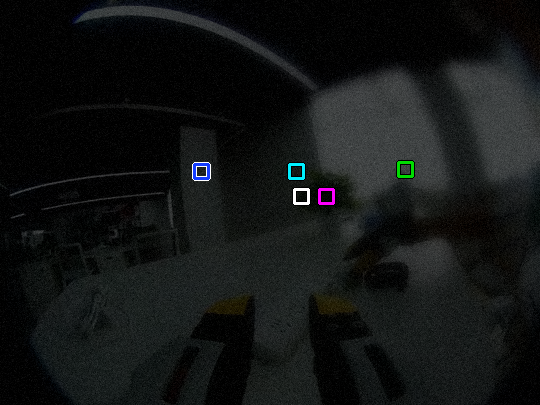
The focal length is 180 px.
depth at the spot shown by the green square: 5.8 feet
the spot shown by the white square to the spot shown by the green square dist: 5.5 feet
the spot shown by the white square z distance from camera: 3.6 feet
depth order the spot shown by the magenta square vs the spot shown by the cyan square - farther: The spot shown by the cyan square
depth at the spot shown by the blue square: 9.4 feet
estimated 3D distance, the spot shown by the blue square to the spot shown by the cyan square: 5.2 feet
